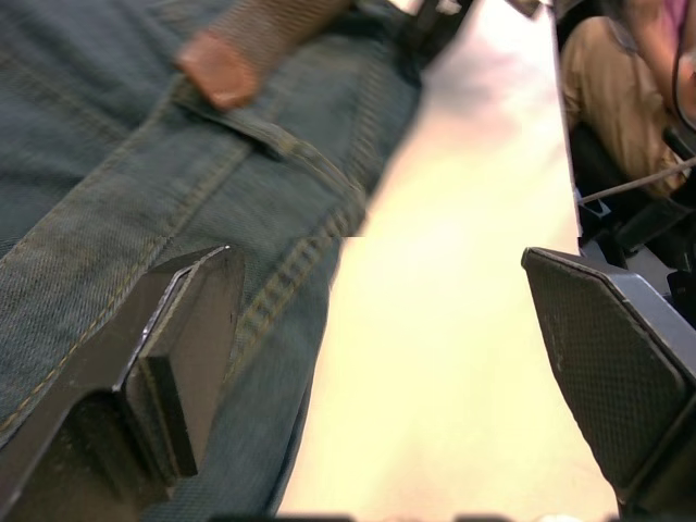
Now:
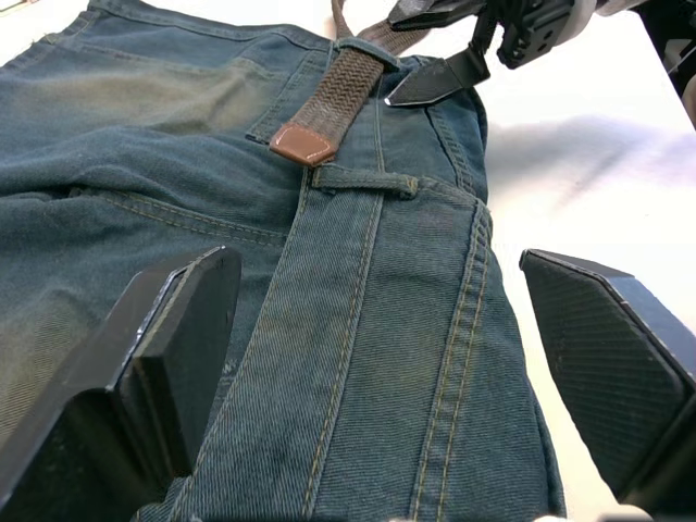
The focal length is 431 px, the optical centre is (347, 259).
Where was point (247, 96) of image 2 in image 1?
out of view
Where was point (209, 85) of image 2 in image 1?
out of view
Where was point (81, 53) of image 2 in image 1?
out of view
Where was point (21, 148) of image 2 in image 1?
out of view
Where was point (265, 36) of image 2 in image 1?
out of view
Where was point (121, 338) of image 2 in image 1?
on the gripper
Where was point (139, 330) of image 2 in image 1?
on the gripper
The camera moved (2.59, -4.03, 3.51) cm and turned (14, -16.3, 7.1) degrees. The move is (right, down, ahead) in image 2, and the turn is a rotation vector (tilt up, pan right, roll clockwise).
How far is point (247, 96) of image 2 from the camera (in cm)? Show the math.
Match in image 1: out of view, so can't triangulate
Estimated depth ≈ 30.0 cm
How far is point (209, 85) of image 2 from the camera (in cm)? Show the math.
Match in image 1: out of view, so can't triangulate
Estimated depth ≈ 30.9 cm
